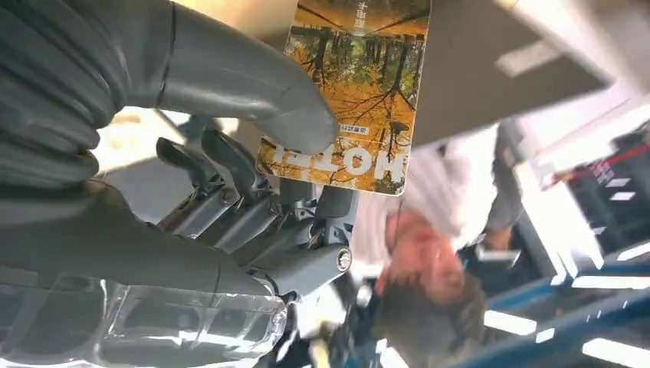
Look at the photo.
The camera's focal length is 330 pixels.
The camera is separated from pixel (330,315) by 79.3 in.
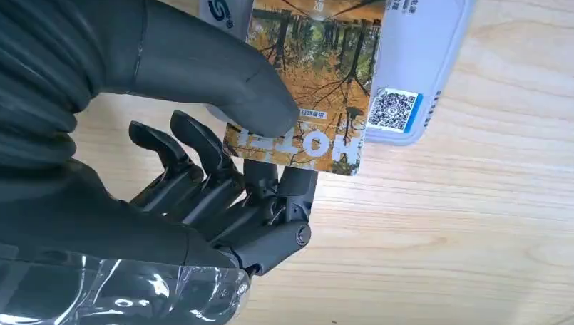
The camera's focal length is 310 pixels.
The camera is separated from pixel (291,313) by 11.5 in.
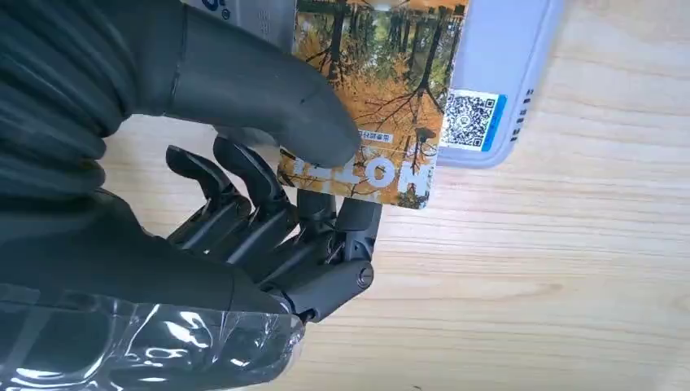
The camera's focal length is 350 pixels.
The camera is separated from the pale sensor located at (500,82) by 4.9 in.
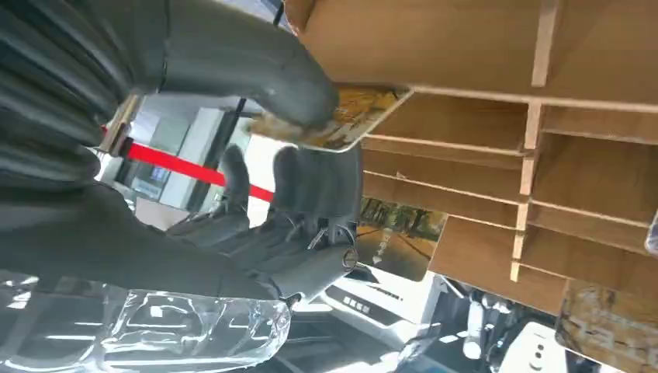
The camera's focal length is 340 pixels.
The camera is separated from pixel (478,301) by 78.7 in.
